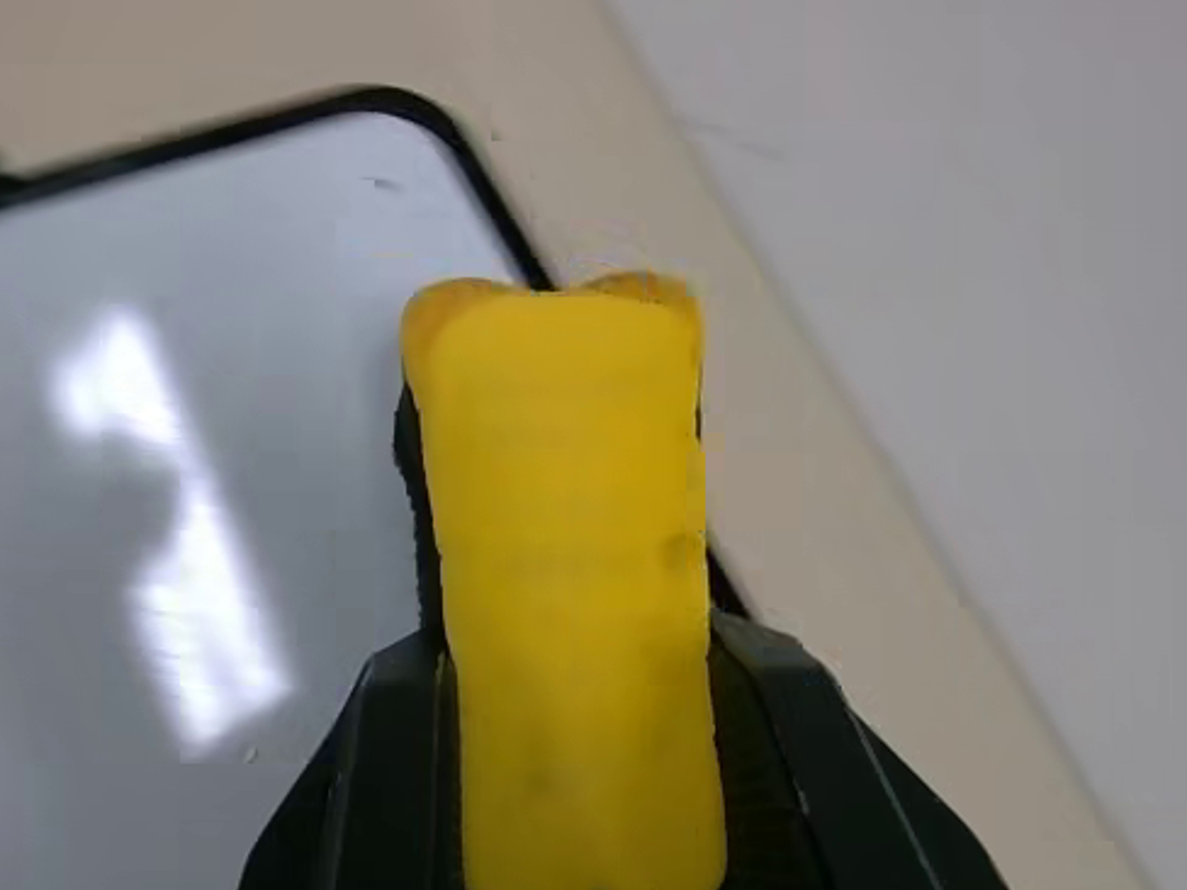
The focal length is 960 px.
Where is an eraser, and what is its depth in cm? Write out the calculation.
Location: (570, 691)
Edges: (443, 606), (708, 594)
Apparent span = √((708 − 443)² + (606 − 594)²) = 265 px
Physical span ≈ 2.6 cm
Distance = focal length × physical span / apparent span = 960 × 2.6 / 265 = 9.4 cm
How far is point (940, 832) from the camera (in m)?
0.07
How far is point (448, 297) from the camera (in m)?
0.10
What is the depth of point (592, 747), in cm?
8.6
